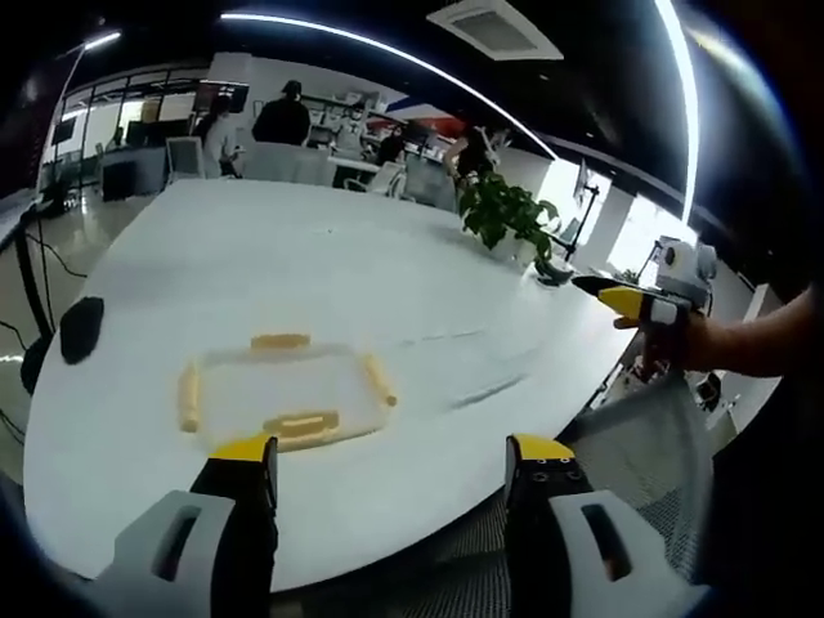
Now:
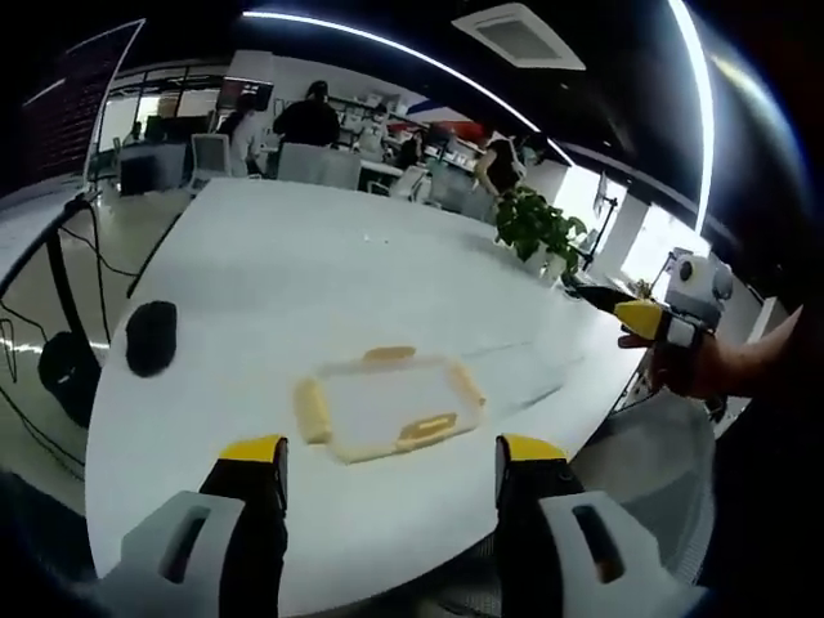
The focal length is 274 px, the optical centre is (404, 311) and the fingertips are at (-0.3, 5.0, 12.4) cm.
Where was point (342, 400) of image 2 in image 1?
[220, 389]
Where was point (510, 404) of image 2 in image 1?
[447, 401]
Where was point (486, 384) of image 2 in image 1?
[406, 378]
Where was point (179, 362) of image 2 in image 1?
[100, 351]
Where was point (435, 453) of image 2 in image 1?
[324, 456]
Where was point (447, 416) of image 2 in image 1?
[321, 414]
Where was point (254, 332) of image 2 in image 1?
[181, 323]
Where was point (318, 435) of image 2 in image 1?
[186, 423]
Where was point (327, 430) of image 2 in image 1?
[192, 418]
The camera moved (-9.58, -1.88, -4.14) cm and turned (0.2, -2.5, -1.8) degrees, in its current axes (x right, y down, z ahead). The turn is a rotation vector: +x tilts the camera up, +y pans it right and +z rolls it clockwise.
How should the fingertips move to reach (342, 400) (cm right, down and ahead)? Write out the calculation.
Match in image 1: (220, 389)
Lens distortion: too large to triangulate
Depth by eye: about 25.2 cm
Right of the camera: about -6.0 cm
Down from the camera: about 8.6 cm
Offset = (right, down, depth) - fingertips = (-6.0, 8.6, 25.2) - (-0.3, 5.0, 12.4) = (-5.7, 3.6, 12.8) cm
Would closing now pinch that exact spot? no
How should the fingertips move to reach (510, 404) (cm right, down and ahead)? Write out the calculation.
Match in image 1: (447, 401)
Lens distortion: too large to triangulate
Depth by eye: about 32.3 cm
Right of the camera: about 13.9 cm
Down from the camera: about 12.2 cm
Offset = (right, down, depth) - fingertips = (13.9, 12.2, 32.3) - (-0.3, 5.0, 12.4) = (14.2, 7.2, 19.9) cm
Would closing now pinch that exact spot? no
